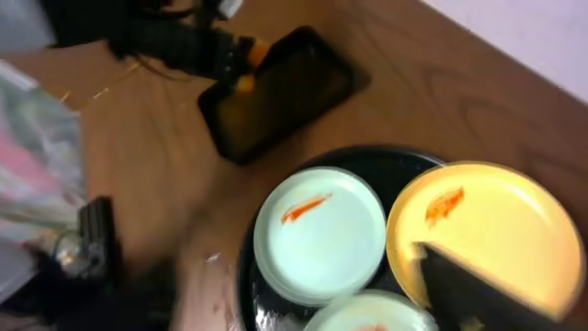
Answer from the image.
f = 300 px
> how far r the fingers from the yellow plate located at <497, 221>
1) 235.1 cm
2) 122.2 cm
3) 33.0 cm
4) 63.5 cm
3
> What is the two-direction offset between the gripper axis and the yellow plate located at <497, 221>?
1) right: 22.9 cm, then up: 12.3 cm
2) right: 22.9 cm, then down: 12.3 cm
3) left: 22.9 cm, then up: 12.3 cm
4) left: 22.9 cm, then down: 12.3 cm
2
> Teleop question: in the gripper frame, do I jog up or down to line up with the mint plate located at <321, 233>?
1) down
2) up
1
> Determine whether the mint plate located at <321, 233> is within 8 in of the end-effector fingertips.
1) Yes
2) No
2
